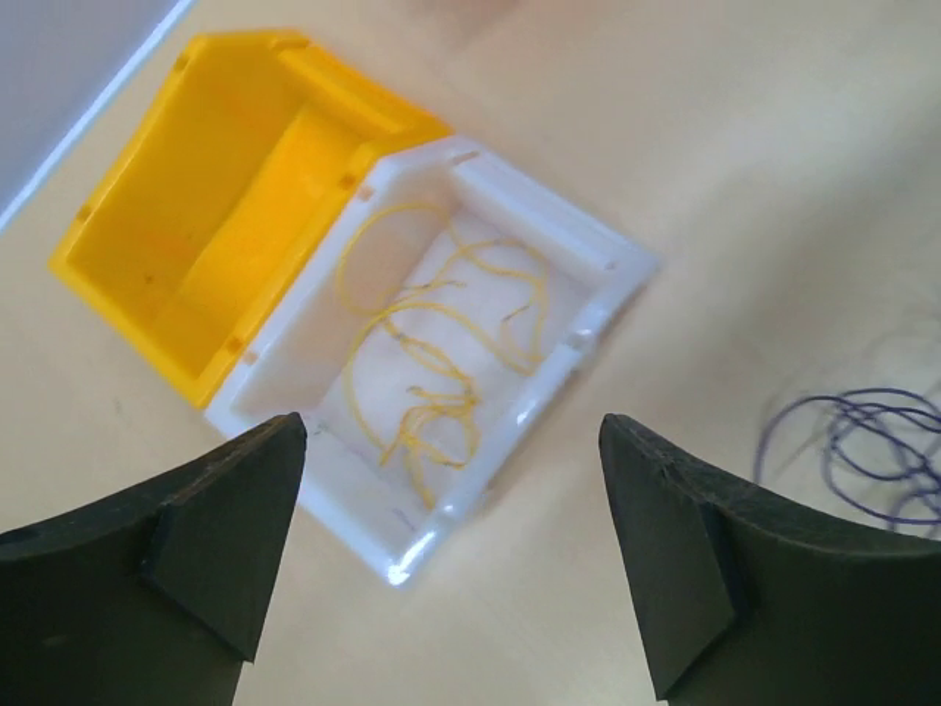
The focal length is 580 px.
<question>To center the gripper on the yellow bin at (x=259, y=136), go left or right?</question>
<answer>Left.</answer>
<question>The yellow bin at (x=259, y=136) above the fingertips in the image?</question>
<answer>Yes.</answer>
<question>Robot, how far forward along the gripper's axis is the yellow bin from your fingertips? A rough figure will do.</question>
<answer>23 cm.</answer>
